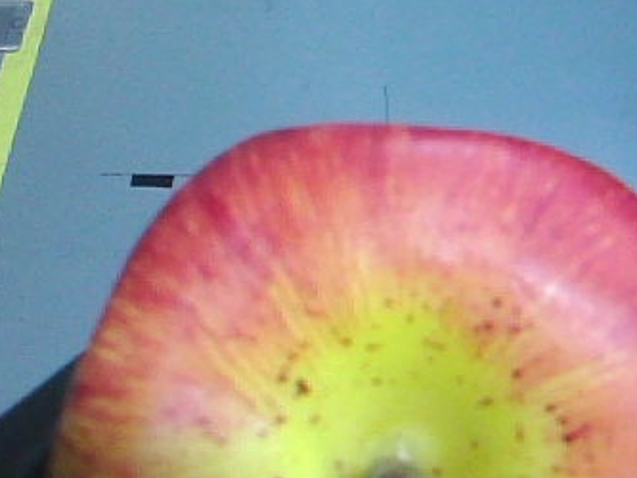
Which is closest to the camera between pixel (618, 29) and pixel (148, 467)?
1. pixel (618, 29)
2. pixel (148, 467)
Answer: 2.
From where this photo was taken, how far away is pixel (349, 251)?
1. 16.5 cm
2. 28.7 cm
3. 9.5 cm
4. 5.5 cm
Answer: 3.
Which is the far one, pixel (129, 108) or pixel (370, 371)?
1. pixel (370, 371)
2. pixel (129, 108)
Answer: 2.
Is the distance from the camera to pixel (542, 287) smaller than the distance from the camera to pixel (88, 238)?
1. Yes
2. No
Answer: 1.
Give me the direct distance from pixel (618, 29) to pixel (349, 251).
1. 1501.2 cm
2. 700.9 cm
3. 327.2 cm
4. 152.8 cm
Answer: 4.
Using depth, how far is pixel (148, 467) from pixel (370, 371)?
1. 1.1 cm
2. 2.2 cm
Answer: 2.
